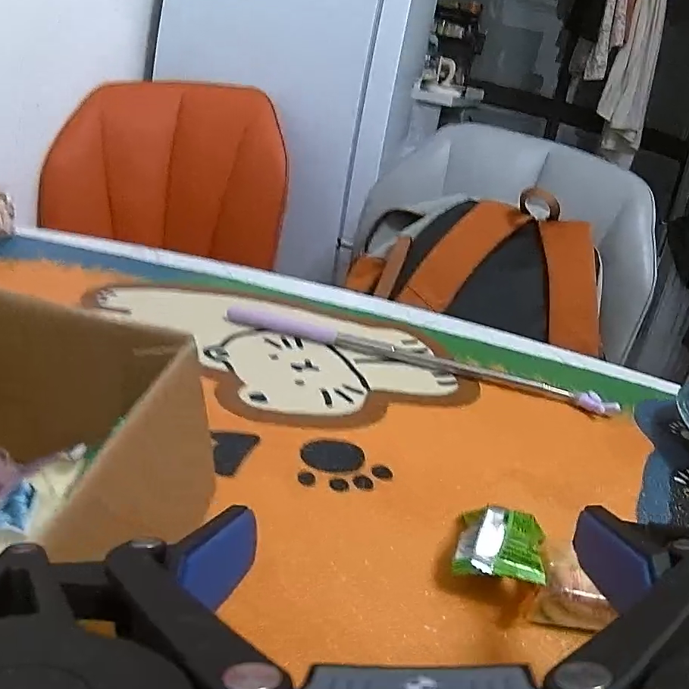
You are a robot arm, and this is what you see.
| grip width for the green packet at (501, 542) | 3.8 cm |
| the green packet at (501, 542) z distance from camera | 24.8 cm |
